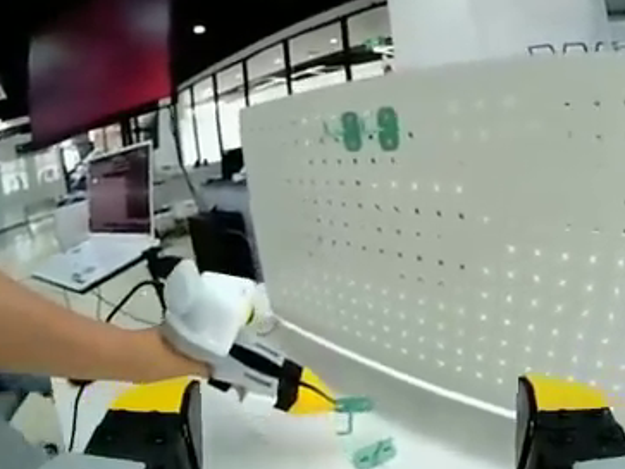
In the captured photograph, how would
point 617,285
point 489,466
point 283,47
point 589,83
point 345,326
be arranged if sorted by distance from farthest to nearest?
point 283,47, point 345,326, point 489,466, point 617,285, point 589,83

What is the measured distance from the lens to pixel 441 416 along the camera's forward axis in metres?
0.36

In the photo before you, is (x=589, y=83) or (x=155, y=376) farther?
(x=155, y=376)

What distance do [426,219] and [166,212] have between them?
481.0cm

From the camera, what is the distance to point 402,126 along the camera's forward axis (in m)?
0.34

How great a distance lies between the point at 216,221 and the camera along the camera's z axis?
2.68m

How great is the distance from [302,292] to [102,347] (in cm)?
32.9

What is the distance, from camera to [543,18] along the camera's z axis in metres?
1.84

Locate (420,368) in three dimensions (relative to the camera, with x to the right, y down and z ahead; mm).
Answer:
(130, 168, 417)

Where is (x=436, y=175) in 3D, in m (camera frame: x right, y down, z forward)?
(0.117, -0.056, 0.329)

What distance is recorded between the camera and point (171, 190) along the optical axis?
482.3 cm

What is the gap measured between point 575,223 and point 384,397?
0.998 feet

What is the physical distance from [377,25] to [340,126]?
3738 mm

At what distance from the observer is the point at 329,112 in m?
0.41

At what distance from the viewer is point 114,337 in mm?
296

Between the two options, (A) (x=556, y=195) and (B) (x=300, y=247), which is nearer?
(A) (x=556, y=195)

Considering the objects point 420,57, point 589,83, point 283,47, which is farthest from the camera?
point 283,47

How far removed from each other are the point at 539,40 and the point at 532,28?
105 millimetres

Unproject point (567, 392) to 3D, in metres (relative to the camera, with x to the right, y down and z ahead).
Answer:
(0.074, 0.049, 0.081)

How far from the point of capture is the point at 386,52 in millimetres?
3451

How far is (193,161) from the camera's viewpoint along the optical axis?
5729 mm

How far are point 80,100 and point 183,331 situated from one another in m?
0.77

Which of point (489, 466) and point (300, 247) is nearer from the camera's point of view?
point (489, 466)
